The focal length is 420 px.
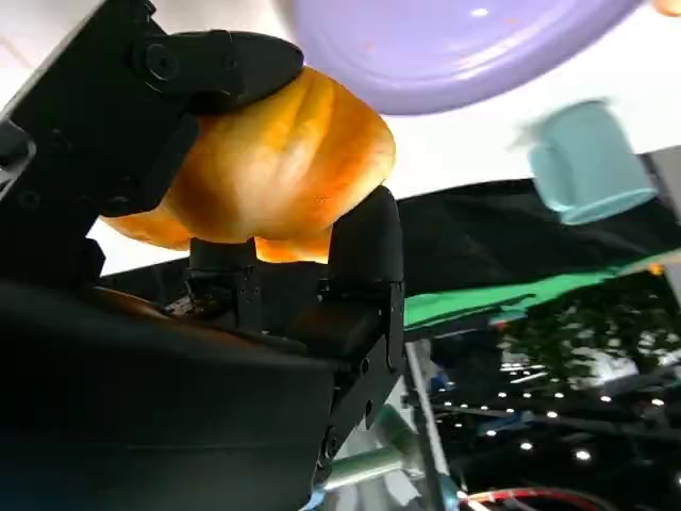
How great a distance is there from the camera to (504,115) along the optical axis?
0.38 m

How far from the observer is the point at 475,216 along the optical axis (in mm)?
936

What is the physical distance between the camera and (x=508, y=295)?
1025 millimetres

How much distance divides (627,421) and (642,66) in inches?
171.96

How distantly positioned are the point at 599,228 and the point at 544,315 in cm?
386.8

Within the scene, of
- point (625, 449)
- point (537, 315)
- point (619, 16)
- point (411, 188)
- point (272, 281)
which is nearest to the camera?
point (619, 16)

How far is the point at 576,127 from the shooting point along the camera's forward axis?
38.5cm

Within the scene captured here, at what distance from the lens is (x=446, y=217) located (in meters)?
0.93

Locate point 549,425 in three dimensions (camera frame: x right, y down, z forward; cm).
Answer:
(191.5, 152.4, 379.3)

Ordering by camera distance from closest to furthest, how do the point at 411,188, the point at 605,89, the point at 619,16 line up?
the point at 619,16 < the point at 605,89 < the point at 411,188

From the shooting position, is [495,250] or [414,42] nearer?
[414,42]

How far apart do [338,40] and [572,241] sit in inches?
35.39

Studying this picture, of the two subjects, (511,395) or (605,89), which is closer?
(605,89)

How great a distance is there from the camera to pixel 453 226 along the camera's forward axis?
92.4 centimetres

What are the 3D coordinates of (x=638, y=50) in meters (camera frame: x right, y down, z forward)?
(0.235, -0.165, 0.325)

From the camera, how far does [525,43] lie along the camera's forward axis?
0.26 metres

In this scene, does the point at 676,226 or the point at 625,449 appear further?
the point at 625,449

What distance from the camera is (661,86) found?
39.6 centimetres

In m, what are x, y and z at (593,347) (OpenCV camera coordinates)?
(2.629, 0.919, 4.307)

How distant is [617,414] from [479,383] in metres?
1.21

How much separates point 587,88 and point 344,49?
0.861ft

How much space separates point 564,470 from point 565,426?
0.38m

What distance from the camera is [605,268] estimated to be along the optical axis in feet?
3.08
